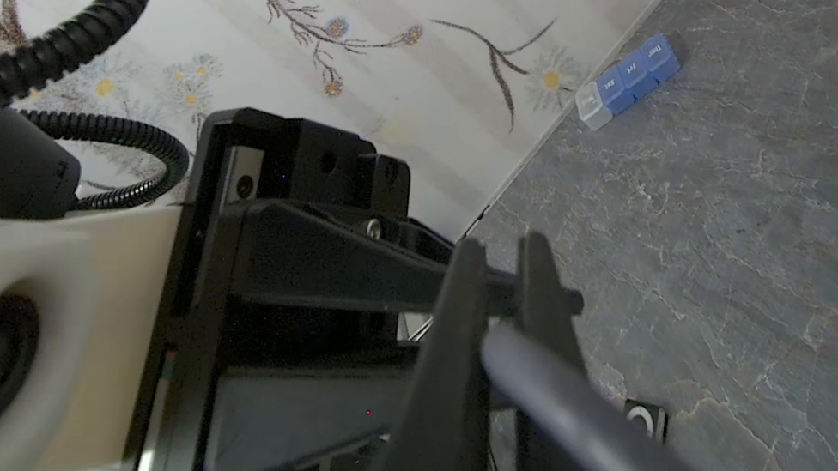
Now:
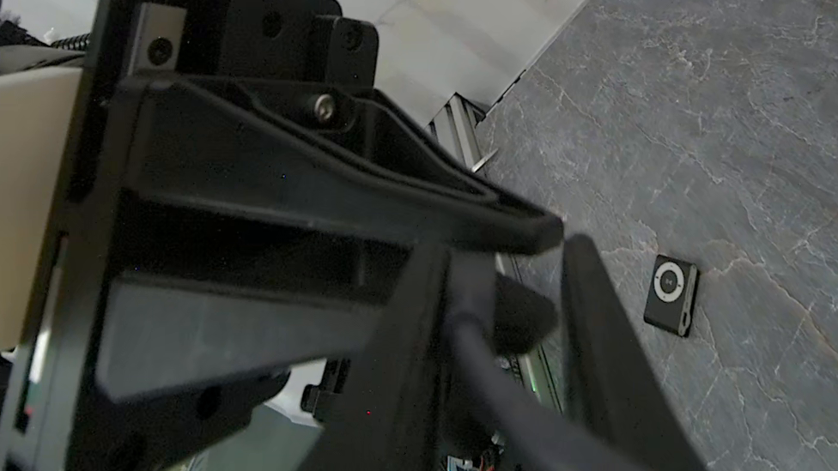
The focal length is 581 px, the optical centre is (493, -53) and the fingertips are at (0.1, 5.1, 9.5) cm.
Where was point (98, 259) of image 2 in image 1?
[207, 359]
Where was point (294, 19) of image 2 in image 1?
[343, 157]
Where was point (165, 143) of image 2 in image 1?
[266, 253]
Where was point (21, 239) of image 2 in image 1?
[130, 358]
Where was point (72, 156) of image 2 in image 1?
[174, 281]
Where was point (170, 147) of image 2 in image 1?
[270, 256]
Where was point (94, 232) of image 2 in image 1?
[203, 337]
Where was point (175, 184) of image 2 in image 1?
[275, 285]
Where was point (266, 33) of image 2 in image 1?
[324, 169]
